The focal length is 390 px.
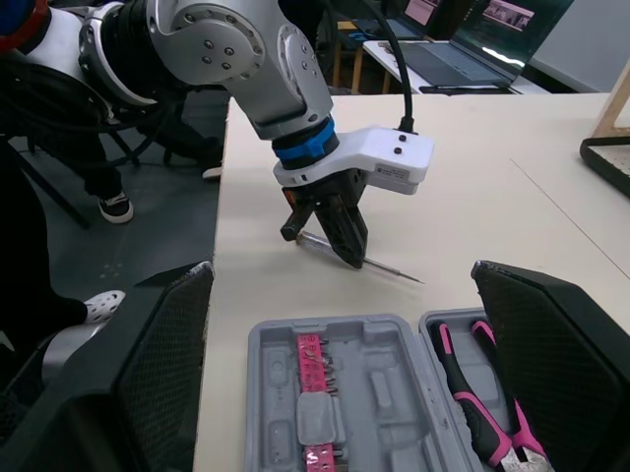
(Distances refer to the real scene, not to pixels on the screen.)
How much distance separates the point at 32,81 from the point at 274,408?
0.874ft

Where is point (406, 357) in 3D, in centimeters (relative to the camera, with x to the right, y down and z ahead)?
(6.2, 8.1, 26.5)

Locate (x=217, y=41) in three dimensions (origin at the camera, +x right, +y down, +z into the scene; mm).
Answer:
(-57, -116, 222)

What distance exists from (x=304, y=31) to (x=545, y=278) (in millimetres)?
248

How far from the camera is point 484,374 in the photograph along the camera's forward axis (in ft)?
0.886

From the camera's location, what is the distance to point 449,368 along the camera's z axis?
0.260 meters

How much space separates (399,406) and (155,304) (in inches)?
8.53

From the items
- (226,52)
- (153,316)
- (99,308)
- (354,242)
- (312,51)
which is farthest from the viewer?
(99,308)

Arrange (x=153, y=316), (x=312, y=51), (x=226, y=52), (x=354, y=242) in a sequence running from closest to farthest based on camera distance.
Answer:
(x=153, y=316) < (x=226, y=52) < (x=312, y=51) < (x=354, y=242)

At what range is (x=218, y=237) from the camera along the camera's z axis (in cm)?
38.5

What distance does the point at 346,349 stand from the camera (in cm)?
28.2

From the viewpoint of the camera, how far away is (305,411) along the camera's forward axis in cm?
23.2

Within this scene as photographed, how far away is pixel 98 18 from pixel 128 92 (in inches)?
1.89

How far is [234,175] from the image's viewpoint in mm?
480

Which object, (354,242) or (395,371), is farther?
(354,242)

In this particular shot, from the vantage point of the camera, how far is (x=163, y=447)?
0.226 ft

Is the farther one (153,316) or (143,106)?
(143,106)

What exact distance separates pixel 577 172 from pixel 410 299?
1.256 ft

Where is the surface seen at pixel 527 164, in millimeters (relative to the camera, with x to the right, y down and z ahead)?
(306, -109, 552)

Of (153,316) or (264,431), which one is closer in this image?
(153,316)

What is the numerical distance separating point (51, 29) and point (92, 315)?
0.985m

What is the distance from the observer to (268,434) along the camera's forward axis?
23.6cm

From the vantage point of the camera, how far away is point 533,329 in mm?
77
